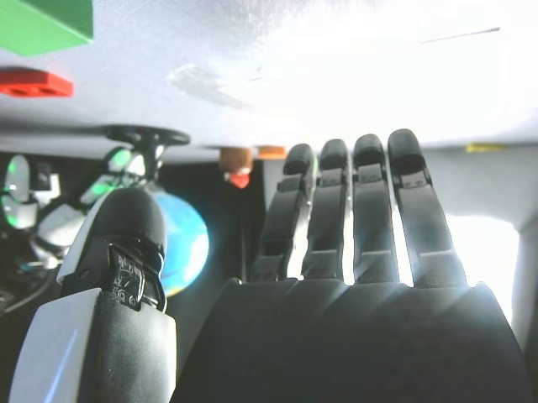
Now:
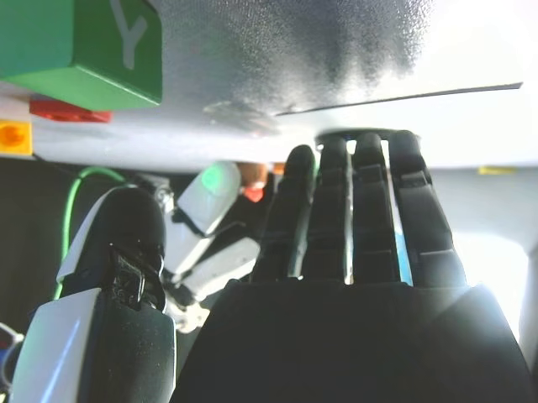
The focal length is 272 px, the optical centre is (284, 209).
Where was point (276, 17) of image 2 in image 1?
out of view
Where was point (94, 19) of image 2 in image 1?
out of view
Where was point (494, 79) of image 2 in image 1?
[469, 24]
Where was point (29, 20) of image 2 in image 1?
out of view
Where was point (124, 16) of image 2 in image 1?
out of view
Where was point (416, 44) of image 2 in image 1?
out of view
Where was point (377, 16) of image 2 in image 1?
out of view
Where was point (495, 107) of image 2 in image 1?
[473, 63]
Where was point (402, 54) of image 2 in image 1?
out of view
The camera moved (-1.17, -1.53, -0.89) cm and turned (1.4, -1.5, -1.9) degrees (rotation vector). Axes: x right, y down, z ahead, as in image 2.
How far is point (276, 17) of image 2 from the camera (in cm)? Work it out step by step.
Match in image 1: out of view, so can't triangulate
Depth ≈ 8.8 cm
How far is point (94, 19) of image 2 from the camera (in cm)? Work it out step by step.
Match in image 1: out of view, so can't triangulate
Depth ≈ 6.4 cm
